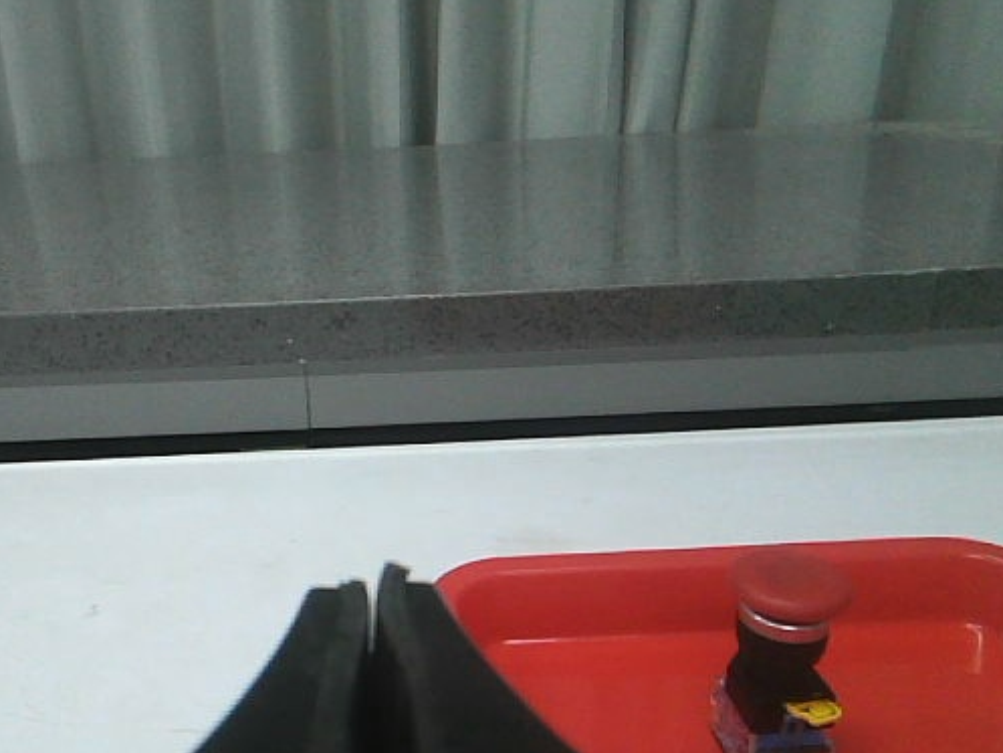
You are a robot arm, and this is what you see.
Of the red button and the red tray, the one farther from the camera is the red tray.
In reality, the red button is 1.4 inches wide.
